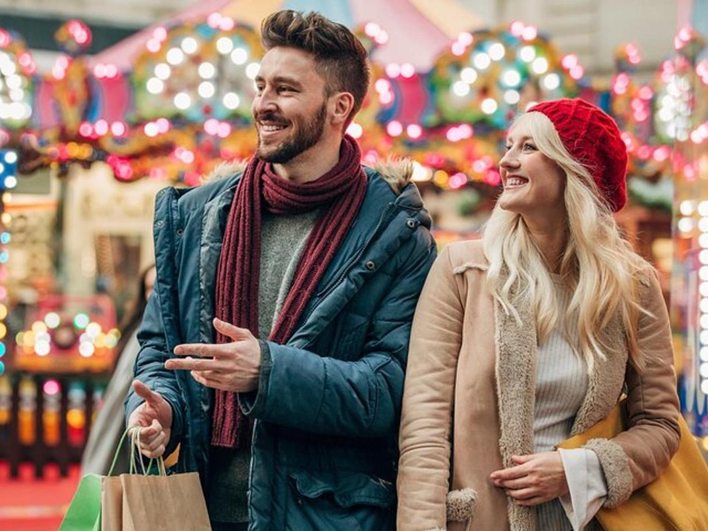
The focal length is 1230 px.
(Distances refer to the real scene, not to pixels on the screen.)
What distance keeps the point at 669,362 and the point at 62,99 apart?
6.99 m

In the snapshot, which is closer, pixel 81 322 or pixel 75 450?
pixel 75 450

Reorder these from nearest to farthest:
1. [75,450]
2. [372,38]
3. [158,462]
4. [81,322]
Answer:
[158,462], [372,38], [75,450], [81,322]

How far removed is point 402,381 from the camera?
2907 millimetres

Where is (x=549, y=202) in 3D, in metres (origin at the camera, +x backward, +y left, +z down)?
(-3.03, -0.48, -0.16)

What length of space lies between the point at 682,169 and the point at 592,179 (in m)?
3.04

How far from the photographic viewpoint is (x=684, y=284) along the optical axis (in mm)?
5812

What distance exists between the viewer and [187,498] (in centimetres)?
265

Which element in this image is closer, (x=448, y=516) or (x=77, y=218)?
(x=448, y=516)

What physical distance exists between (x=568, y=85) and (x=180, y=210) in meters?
6.99

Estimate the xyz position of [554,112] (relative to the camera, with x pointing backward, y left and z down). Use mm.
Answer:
(-3037, -496, -379)

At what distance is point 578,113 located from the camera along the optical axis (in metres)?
3.03

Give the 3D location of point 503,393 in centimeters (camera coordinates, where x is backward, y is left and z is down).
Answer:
(-284, -35, 30)

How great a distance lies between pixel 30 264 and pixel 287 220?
459 inches

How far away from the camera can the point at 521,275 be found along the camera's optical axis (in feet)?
9.82

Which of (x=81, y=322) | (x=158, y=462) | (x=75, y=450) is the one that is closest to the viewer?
(x=158, y=462)

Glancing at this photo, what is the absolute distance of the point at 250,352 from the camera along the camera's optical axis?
266 centimetres

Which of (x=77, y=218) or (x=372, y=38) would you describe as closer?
(x=372, y=38)

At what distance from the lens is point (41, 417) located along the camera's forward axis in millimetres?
10925

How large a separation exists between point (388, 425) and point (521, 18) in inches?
598

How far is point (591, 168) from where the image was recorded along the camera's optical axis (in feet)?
10.0

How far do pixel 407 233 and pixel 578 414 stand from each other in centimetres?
60

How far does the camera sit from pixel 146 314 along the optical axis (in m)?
3.10
